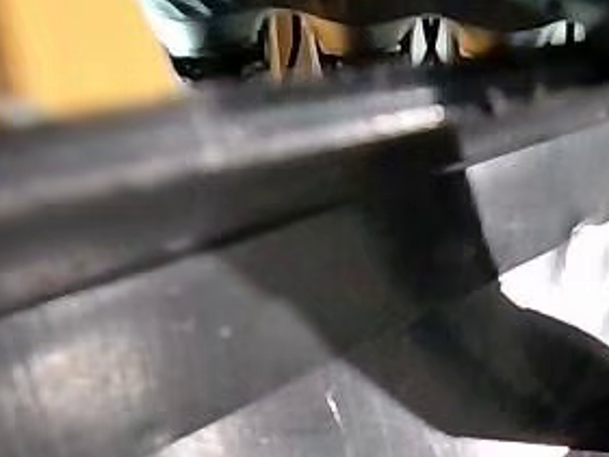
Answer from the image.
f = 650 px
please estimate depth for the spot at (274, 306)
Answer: 0.059 m from the camera.
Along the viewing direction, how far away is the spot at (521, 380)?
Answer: Somewhere near 0.080 m.
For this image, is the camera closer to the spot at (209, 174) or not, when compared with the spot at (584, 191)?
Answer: yep
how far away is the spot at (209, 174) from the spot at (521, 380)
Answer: I get 0.051 m.
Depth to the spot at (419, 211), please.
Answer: The spot at (419, 211) sits about 0.065 m away.
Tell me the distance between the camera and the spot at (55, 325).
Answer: The spot at (55, 325) sits about 0.053 m away.
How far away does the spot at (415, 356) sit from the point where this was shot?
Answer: That's 0.069 m.
